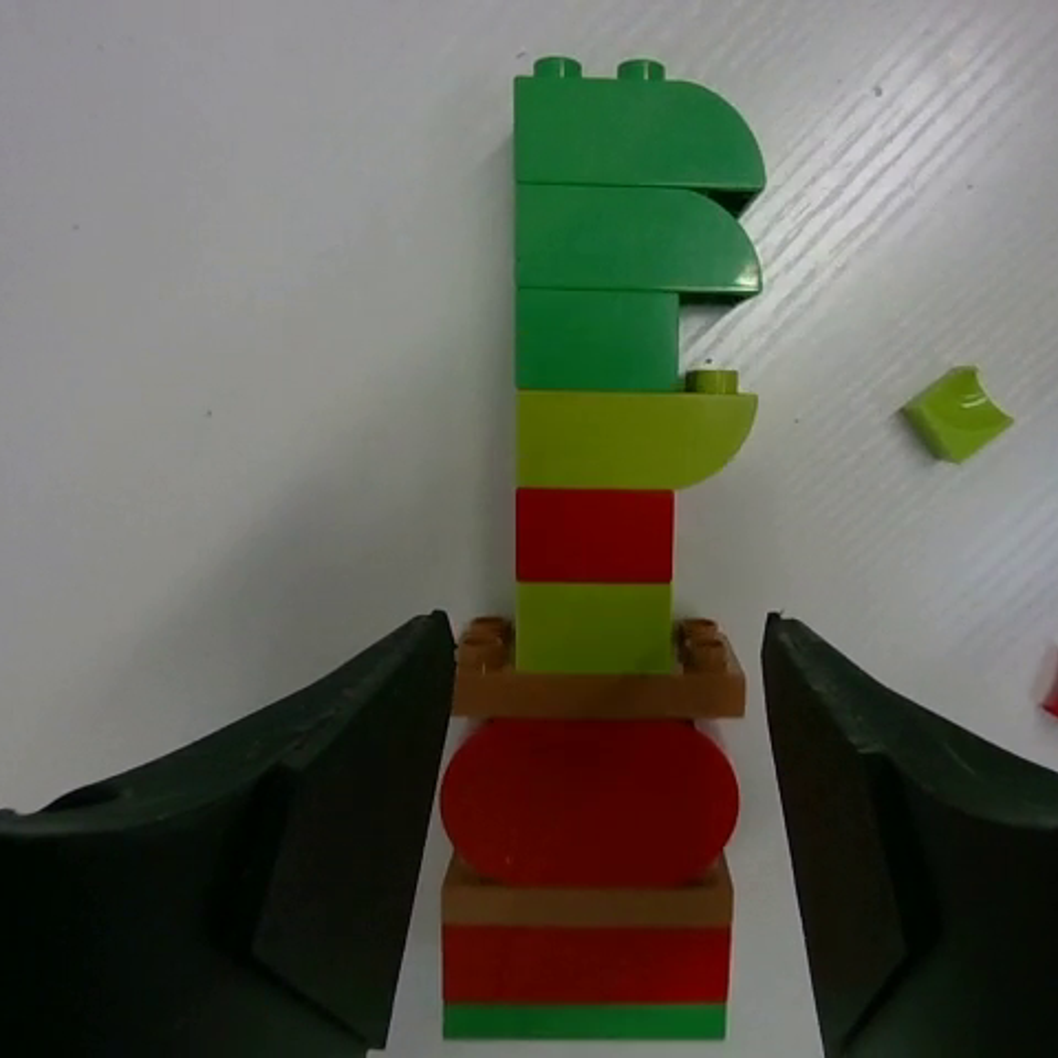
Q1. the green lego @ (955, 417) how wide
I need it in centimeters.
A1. A grasp on the green lego @ (955, 417) requires a jaw opening of about 1.7cm.

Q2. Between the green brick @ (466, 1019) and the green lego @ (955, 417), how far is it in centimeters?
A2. The estimated distance from the green brick @ (466, 1019) to the green lego @ (955, 417) is 17.0cm.

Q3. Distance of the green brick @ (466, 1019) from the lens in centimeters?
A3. The green brick @ (466, 1019) appears at a camera distance of 18.6cm.

